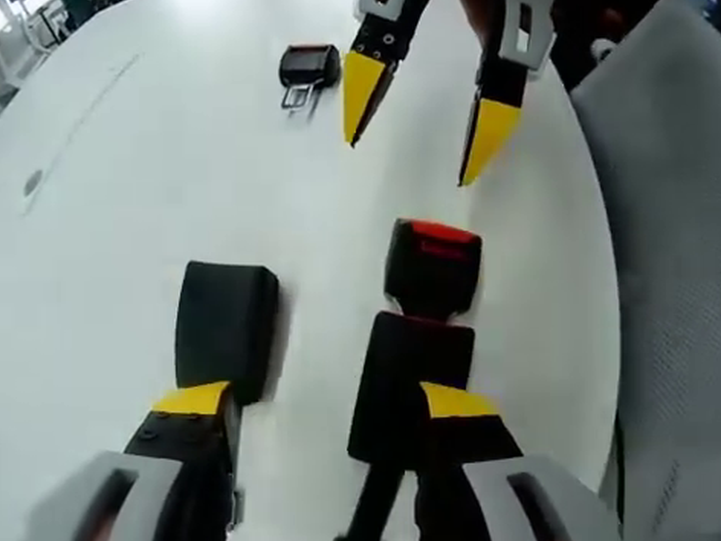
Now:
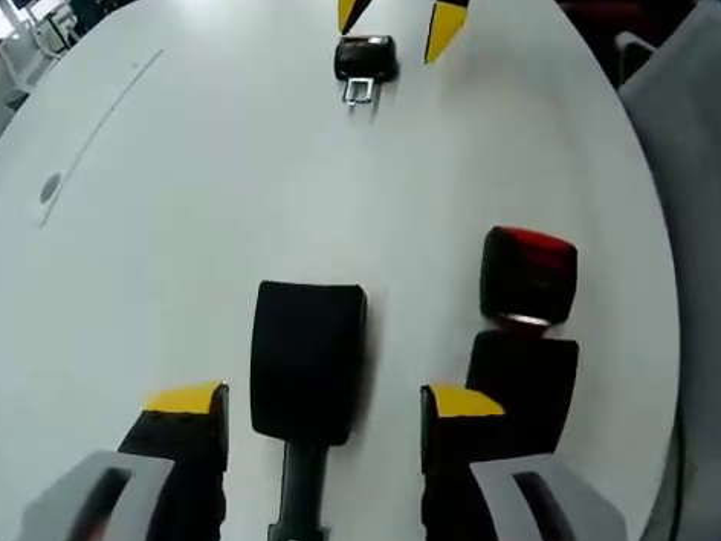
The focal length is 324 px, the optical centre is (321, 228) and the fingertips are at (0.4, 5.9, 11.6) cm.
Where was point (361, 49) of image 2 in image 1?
[305, 58]
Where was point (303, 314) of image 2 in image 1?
[219, 290]
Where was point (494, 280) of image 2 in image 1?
[394, 267]
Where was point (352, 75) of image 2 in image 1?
[294, 82]
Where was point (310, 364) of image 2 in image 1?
[221, 333]
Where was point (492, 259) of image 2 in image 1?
[395, 247]
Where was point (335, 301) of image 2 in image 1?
[245, 280]
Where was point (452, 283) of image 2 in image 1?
[361, 269]
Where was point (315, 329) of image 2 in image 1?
[226, 302]
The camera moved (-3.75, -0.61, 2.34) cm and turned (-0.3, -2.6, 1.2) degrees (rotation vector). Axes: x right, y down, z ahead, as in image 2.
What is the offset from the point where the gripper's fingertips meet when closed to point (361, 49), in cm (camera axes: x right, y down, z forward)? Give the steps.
In image 1: (305, 58)
Lens distortion: too large to triangulate
Depth ≈ 23.3 cm
Right of the camera ≈ 3.2 cm
Down from the camera ≈ -14.5 cm
From the fingertips = (right, down, depth) − fingertips = (3.2, -14.5, 23.3) − (0.4, 5.9, 11.6) = (2.8, -20.4, 11.7) cm
Would closing now pinch that exact spot? no
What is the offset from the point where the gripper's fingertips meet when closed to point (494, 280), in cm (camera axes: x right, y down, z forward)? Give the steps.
In image 1: (394, 267)
Lens distortion: too large to triangulate
Depth ≈ 13.6 cm
Right of the camera ≈ 8.2 cm
Down from the camera ≈ 2.5 cm
From the fingertips = (right, down, depth) − fingertips = (8.2, 2.5, 13.6) − (0.4, 5.9, 11.6) = (7.8, -3.4, 2.0) cm
Would closing now pinch that exact spot? no
